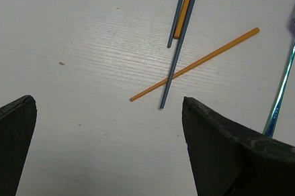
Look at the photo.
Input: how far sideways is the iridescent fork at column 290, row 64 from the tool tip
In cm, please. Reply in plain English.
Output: The lateral offset of the iridescent fork at column 290, row 64 from the gripper fingertips is 22.4 cm to the right.
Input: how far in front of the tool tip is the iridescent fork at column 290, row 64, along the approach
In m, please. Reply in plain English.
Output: In the gripper's forward direction, the gap from the tips to the iridescent fork at column 290, row 64 measures 0.138 m.
